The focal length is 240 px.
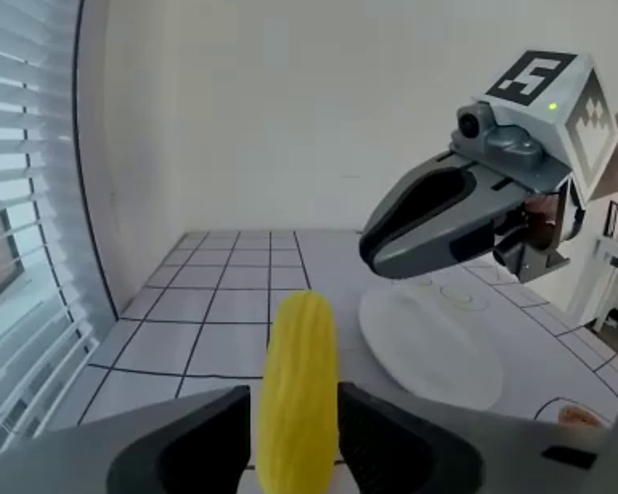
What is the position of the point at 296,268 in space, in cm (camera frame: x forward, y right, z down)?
(35.7, -1.9, 3.2)

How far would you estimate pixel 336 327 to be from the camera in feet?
0.759

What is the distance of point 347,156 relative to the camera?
0.509 m

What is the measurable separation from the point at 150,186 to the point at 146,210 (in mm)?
42

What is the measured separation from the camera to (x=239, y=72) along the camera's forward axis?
41.3cm

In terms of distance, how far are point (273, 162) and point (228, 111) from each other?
0.137m

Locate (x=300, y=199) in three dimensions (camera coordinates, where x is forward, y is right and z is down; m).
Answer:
(0.523, -0.017, -0.103)

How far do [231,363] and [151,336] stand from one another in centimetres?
8.8

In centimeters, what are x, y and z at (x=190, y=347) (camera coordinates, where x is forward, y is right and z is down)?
(18.6, -10.4, 8.7)

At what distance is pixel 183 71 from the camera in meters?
0.390

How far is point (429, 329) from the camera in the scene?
23.0 centimetres

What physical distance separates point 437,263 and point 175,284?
292 mm

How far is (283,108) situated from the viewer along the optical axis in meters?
0.453

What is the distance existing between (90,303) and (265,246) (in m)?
0.291

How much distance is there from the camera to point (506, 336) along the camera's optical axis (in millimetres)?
225

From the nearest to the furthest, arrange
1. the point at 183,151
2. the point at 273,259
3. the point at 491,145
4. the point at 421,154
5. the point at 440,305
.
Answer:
the point at 491,145
the point at 440,305
the point at 273,259
the point at 183,151
the point at 421,154

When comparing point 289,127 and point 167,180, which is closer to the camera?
point 167,180

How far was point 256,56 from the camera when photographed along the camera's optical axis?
40.7 cm

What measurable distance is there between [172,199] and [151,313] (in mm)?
273

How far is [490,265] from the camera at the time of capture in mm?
424

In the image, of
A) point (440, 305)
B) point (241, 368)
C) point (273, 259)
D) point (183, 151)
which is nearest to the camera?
point (241, 368)

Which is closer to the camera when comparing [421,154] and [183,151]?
[183,151]

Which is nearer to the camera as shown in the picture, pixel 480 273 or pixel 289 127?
pixel 480 273
